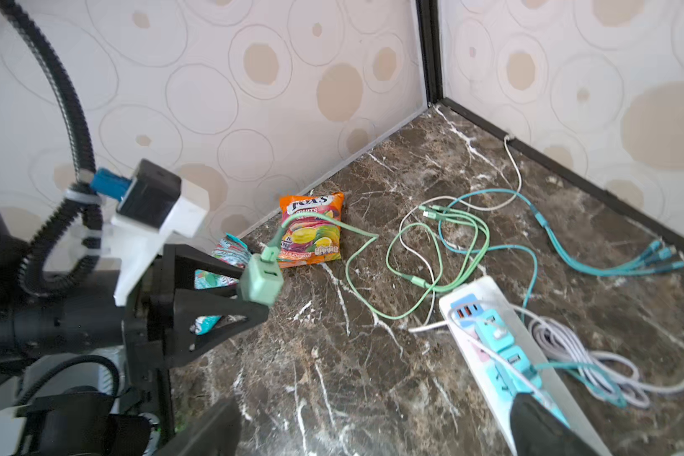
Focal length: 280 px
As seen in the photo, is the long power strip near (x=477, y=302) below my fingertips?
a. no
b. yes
a. no
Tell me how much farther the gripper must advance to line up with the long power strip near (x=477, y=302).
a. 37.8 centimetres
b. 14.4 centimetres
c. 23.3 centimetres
c. 23.3 centimetres
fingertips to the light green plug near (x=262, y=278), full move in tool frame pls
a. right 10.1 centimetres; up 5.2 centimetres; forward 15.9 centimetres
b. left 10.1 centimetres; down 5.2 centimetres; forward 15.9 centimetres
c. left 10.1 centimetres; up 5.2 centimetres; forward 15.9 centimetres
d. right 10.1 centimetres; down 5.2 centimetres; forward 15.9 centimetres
b. left 10.1 centimetres; down 5.2 centimetres; forward 15.9 centimetres
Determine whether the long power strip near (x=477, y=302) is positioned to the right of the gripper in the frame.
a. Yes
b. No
a. Yes
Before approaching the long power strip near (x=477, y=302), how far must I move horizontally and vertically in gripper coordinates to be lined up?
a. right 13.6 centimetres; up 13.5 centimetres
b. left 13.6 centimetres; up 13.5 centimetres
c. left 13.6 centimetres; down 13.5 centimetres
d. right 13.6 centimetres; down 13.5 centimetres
d. right 13.6 centimetres; down 13.5 centimetres
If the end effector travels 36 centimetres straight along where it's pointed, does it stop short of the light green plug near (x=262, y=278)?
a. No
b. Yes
a. No
